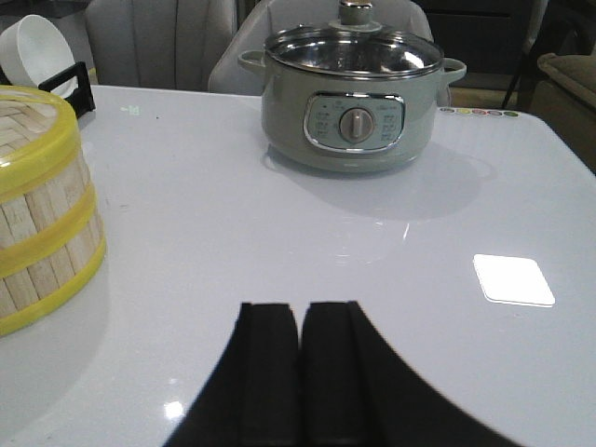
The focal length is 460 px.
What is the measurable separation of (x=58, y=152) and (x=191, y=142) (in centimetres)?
32.2

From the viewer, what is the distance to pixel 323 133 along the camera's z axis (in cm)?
55.6

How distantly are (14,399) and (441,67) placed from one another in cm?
55.7

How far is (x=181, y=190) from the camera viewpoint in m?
0.570

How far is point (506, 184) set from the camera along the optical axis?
24.29 inches

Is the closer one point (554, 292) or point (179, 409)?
point (179, 409)

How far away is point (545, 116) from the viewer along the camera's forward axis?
4.945ft

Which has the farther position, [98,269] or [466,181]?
[466,181]

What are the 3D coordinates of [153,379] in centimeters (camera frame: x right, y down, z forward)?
(-10.6, 12.5, 34.5)

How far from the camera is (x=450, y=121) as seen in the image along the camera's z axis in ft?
2.600

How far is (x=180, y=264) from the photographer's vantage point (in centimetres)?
45.3

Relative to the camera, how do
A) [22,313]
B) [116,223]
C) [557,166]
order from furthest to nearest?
[557,166], [116,223], [22,313]

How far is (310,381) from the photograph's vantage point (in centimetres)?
9.0

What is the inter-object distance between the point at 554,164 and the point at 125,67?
1.259 m

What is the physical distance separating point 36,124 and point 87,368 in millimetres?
199

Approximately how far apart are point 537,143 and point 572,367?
460 mm

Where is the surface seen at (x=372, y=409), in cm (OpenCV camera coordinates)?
(1.3, 3.3, 7.8)

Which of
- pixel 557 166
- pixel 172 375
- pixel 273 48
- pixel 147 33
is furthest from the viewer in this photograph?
pixel 147 33

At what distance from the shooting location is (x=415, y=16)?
0.913 meters

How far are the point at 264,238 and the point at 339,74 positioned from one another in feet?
0.674

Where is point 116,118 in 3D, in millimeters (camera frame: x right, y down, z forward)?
(-285, -151, 738)

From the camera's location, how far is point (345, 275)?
1.457 ft
